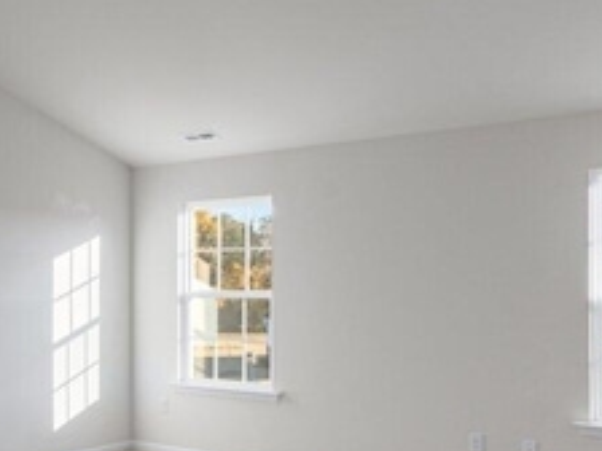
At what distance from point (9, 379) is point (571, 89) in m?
3.74

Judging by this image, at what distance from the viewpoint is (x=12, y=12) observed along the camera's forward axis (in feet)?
15.8

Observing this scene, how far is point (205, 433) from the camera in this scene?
21.2 feet

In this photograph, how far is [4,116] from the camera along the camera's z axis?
229 inches

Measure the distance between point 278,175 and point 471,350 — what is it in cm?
176

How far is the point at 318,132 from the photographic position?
5.93 m

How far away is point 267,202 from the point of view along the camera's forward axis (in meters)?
6.44

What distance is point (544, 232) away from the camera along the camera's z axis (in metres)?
5.32

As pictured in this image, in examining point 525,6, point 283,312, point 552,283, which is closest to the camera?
point 525,6

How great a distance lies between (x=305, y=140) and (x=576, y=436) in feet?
7.94

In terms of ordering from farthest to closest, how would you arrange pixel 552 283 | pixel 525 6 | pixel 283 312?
pixel 283 312
pixel 552 283
pixel 525 6

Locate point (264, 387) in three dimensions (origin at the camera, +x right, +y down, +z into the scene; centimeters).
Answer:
(-26, 115, 629)

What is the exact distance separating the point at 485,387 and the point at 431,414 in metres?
0.37

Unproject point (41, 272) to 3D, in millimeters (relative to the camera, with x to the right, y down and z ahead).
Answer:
(-1803, 315, 6015)

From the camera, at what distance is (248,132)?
605cm

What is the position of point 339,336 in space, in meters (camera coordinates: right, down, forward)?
(0.23, 0.73, 5.96)

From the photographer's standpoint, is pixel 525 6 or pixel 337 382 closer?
pixel 525 6

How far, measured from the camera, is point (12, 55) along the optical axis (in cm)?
531

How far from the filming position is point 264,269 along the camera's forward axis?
21.0ft

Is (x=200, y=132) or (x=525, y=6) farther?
(x=200, y=132)

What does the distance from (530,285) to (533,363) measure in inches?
17.1

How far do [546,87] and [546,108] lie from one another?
0.85ft
